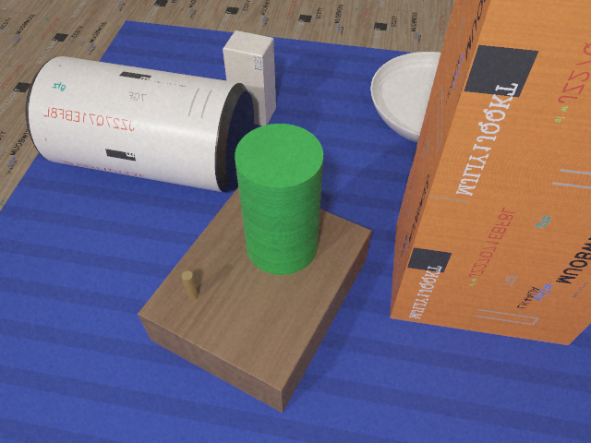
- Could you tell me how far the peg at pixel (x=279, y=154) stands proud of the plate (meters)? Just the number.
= 0.067
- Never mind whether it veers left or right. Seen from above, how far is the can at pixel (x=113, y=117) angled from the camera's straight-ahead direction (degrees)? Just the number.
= 77
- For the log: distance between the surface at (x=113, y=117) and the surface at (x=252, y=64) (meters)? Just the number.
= 0.093
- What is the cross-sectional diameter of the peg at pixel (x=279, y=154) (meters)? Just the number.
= 0.037
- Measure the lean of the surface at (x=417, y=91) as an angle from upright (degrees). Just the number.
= 90
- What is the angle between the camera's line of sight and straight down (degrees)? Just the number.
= 37
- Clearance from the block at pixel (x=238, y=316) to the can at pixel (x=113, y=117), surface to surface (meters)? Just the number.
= 0.009
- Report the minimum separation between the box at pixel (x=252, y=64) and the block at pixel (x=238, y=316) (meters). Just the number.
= 0.074
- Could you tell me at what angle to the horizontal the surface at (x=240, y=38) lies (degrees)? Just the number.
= 0
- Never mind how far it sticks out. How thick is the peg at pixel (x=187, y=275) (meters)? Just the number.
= 0.005
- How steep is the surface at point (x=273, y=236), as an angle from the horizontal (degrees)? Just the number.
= 90
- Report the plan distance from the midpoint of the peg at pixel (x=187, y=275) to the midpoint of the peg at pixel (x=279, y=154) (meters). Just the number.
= 0.053
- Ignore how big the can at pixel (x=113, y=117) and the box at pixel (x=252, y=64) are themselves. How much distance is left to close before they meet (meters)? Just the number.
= 0.015
